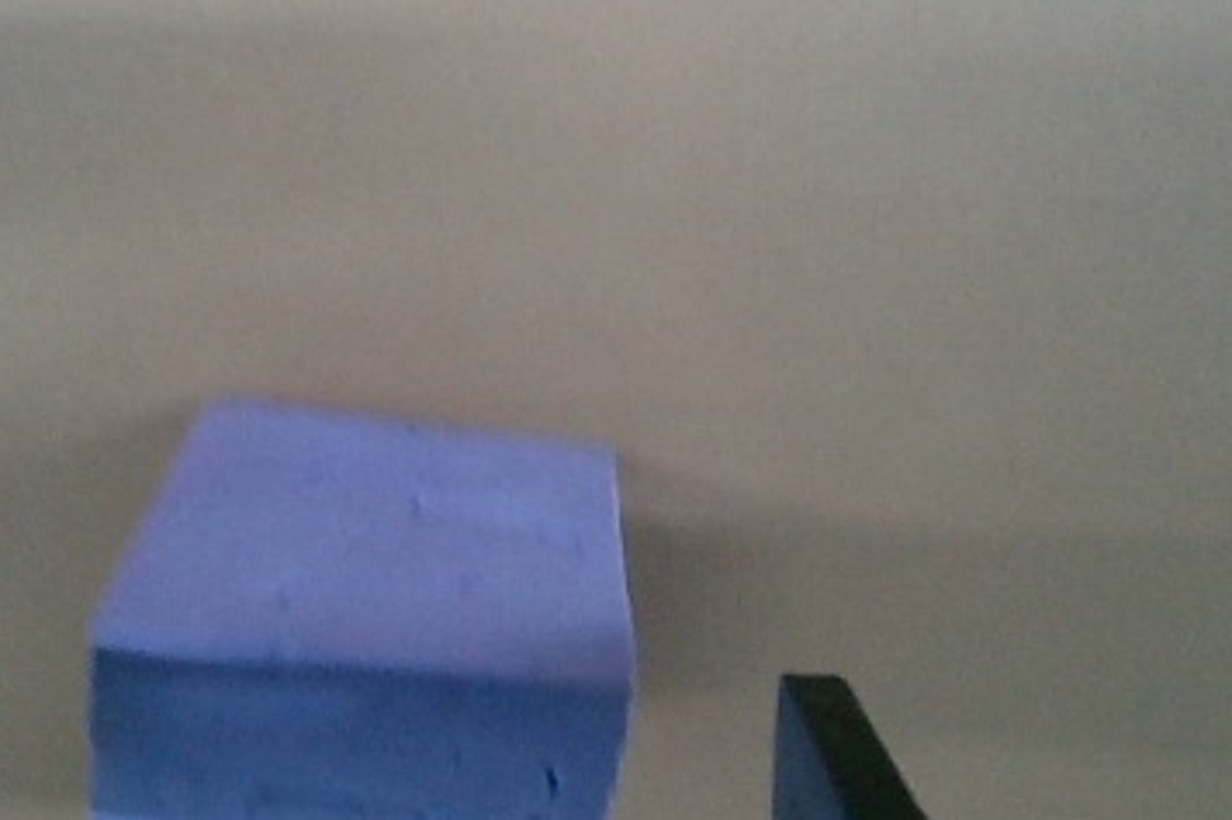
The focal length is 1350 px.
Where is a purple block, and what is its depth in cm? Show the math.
Pixel: (368, 624)
Edges: (94, 712), (619, 740)
Size in the image = √((619 - 94)² + (740 - 712)²) = 526 px
Actual size ≈ 5.8 cm
Distance from the camera = focal length × actual size / size in the image = 1350 × 5.8 / 526 = 14.9 cm
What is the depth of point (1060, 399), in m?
0.190
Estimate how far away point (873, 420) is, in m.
0.193
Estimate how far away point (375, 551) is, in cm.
16.6
